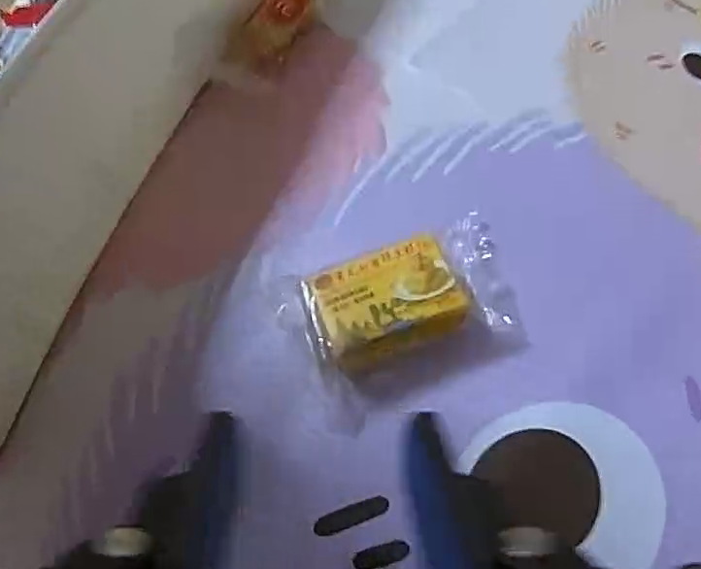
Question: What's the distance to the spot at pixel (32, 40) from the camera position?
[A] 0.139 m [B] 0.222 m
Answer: A

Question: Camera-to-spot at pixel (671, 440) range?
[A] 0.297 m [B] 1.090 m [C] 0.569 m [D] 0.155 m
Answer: D

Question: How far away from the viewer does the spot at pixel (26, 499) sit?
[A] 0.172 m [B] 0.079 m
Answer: A

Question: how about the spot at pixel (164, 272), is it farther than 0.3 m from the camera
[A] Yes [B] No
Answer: B

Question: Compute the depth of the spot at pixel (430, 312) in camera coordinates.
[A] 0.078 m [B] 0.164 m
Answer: B

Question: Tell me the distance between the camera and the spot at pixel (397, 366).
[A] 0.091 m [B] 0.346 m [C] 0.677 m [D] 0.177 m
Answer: D

